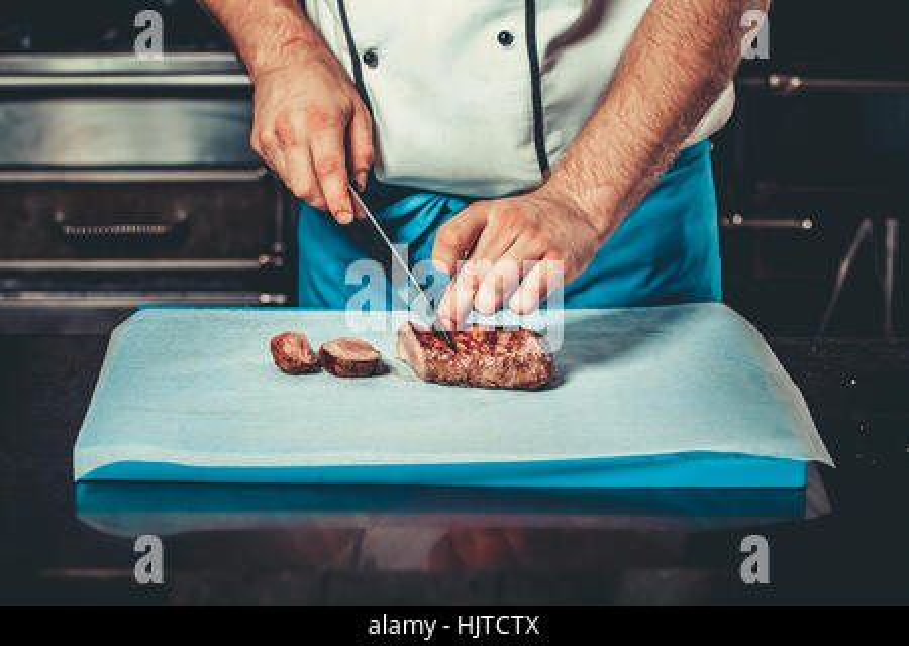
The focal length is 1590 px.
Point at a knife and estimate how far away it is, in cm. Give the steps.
Pixel: (400, 263)
Opposite edges: (350, 184), (457, 350)
Apparent span = sqrt((457 - 350)^2 + (350 - 184)^2) = 197 px
Actual span ≈ 16.9 cm
Distance = focal length * actual span / apparent span = 1590 * 16.9 / 197 = 136.4 cm
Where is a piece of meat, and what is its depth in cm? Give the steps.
Pixel: (479, 356)
Opposite edges: (398, 350), (554, 364)
Apparent span = sqrt((554 - 398)^2 + (364 - 350)^2) = 157 px
Actual span ≈ 12.4 cm
Distance = focal length * actual span / apparent span = 1590 * 12.4 / 157 = 125.6 cm
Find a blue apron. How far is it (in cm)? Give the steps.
Pixel: (615, 275)
Opposite edges: (299, 255), (716, 239)
Apparent span = sqrt((716 - 299)^2 + (255 - 239)^2) = 417 px
Actual span ≈ 41.1 cm
Distance = focal length * actual span / apparent span = 1590 * 41.1 / 417 = 156.7 cm
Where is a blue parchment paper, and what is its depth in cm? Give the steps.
Pixel: (421, 420)
Opposite edges: (93, 396), (796, 390)
Apparent span = sqrt((796 - 93)^2 + (396 - 390)^2) = 703 px
Actual span ≈ 53.8 cm
Distance = focal length * actual span / apparent span = 1590 * 53.8 / 703 = 121.7 cm
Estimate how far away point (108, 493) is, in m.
1.117
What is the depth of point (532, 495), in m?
1.114
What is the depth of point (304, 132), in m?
1.363
